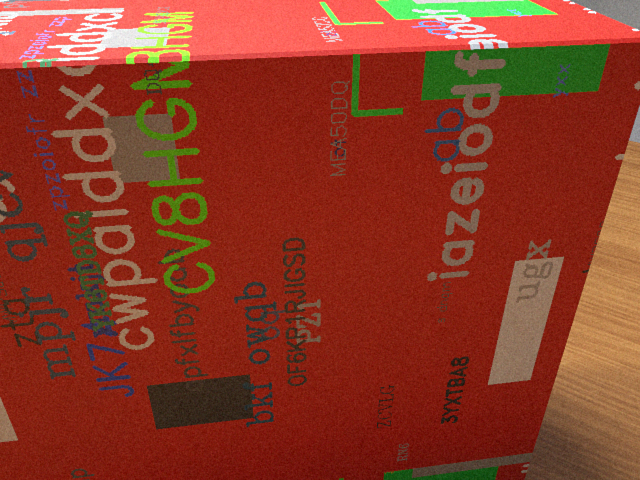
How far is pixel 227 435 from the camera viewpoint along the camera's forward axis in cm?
17.4

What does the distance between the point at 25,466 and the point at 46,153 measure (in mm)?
99

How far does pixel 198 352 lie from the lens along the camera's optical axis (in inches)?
6.12

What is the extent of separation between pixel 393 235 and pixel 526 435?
0.098 m

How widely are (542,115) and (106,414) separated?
0.135 metres

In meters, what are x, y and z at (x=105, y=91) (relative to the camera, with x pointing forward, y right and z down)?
(0.116, -0.042, -0.029)

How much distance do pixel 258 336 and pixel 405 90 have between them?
7.3 centimetres

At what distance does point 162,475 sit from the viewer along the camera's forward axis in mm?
180

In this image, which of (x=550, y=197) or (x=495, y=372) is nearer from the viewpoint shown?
(x=550, y=197)

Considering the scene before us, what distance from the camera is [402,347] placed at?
0.166 m

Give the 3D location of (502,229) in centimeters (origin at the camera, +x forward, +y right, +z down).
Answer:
(14.9, 4.5, -0.3)

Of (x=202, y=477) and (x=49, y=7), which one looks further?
(x=202, y=477)

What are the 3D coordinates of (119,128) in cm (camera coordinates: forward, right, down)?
(12.0, -4.0, -2.2)

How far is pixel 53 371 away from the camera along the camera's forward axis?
151 millimetres

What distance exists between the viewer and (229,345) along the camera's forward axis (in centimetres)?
15.6

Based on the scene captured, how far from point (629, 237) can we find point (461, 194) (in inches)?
9.88

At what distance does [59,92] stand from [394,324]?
0.098 m

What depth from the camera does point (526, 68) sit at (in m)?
0.126

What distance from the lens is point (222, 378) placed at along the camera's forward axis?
162 mm

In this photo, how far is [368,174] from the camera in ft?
0.441
